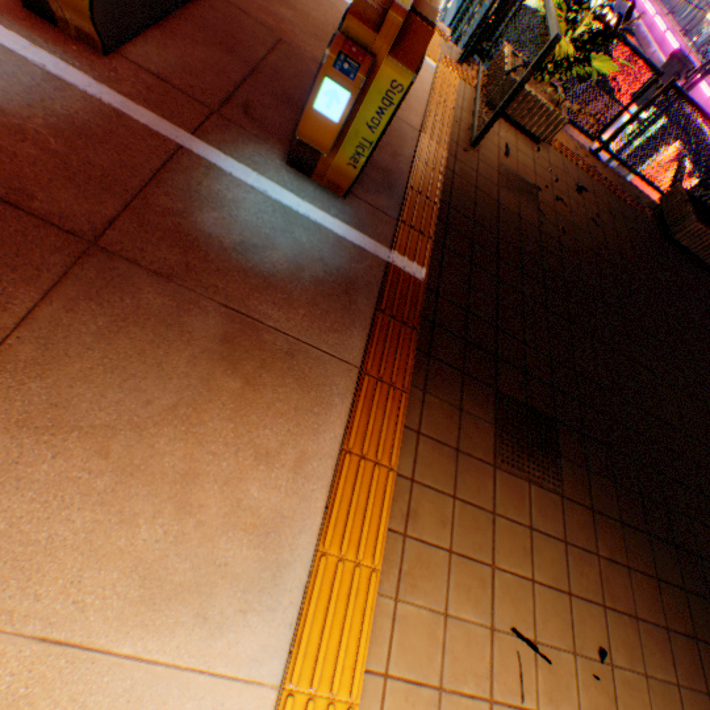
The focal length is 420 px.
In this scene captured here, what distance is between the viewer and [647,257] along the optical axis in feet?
18.5

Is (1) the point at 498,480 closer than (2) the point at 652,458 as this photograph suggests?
Yes

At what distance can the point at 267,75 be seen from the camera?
351 cm

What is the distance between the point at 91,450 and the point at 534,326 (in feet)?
10.7

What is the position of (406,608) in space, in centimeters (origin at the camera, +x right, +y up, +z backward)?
(25, -119, -198)

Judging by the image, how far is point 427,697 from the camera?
1.84m

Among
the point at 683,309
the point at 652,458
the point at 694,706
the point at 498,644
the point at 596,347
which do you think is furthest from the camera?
the point at 683,309

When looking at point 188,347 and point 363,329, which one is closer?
point 188,347

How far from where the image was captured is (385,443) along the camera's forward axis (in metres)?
2.34

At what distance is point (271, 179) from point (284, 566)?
2418mm

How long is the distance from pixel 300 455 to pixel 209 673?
0.90 m

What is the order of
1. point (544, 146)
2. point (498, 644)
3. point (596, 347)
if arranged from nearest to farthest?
point (498, 644), point (596, 347), point (544, 146)

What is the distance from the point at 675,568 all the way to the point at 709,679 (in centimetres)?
63

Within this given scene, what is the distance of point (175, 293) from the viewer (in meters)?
2.21

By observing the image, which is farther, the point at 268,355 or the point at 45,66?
the point at 45,66

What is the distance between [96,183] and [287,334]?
129 centimetres

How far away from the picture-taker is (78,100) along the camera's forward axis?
251cm

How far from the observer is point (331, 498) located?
2061 mm

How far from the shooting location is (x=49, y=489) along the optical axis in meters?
1.61

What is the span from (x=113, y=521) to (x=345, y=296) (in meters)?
1.72

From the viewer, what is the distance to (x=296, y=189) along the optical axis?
9.87 feet

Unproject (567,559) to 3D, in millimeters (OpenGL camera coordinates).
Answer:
(1314, -1260, -2550)

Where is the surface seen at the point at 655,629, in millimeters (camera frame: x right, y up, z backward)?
(1913, -1741, -2606)
